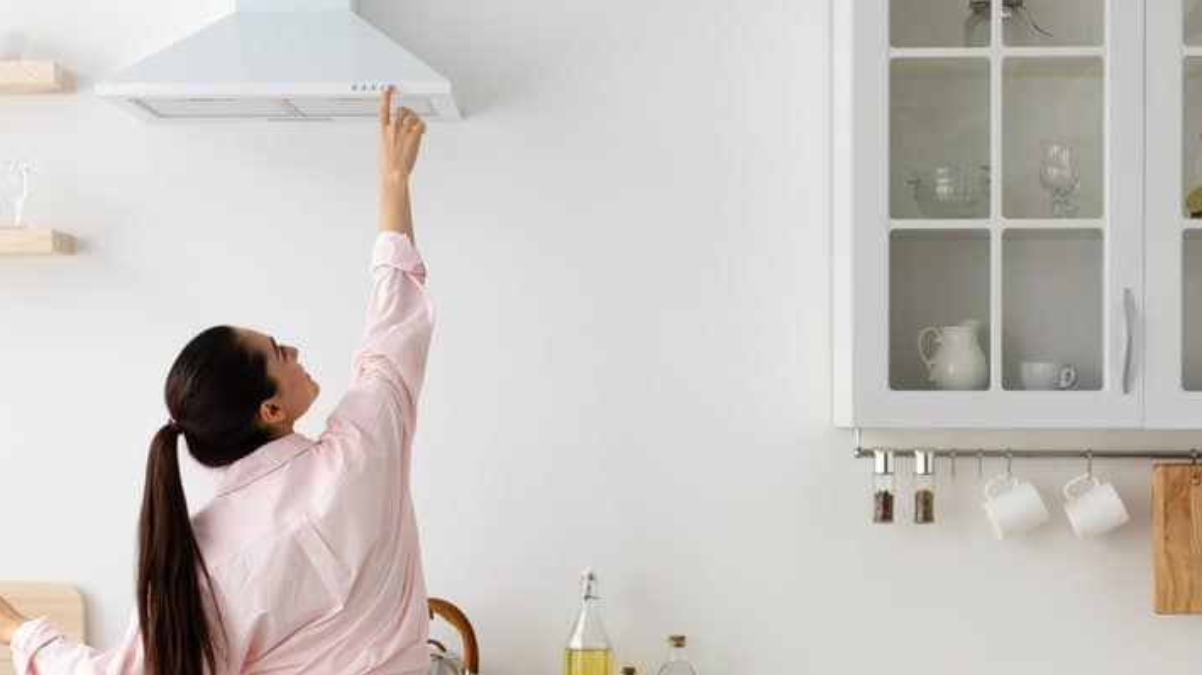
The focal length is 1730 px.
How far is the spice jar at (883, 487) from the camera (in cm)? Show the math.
Edges: (883, 449), (883, 524)
Actual size ≈ 13.4 cm
Apparent size = 524 - 449 = 75 px
Depth = focal length · actual size / apparent size = 1730 · 13.4 / 75 = 309.1 cm
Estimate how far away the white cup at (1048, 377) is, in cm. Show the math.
Edges: (1019, 375), (1077, 375)
Actual size ≈ 9.7 cm
Apparent size = 1077 - 1019 = 58 px
Depth = focal length · actual size / apparent size = 1730 · 9.7 / 58 = 289.3 cm
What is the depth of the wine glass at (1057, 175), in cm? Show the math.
Edges: (1059, 141), (1059, 217)
Actual size ≈ 12.7 cm
Apparent size = 217 - 141 = 76 px
Depth = focal length · actual size / apparent size = 1730 · 12.7 / 76 = 289.1 cm
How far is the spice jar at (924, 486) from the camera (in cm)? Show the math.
Edges: (924, 449), (924, 524)
Actual size ≈ 13.4 cm
Apparent size = 524 - 449 = 75 px
Depth = focal length · actual size / apparent size = 1730 · 13.4 / 75 = 309.1 cm
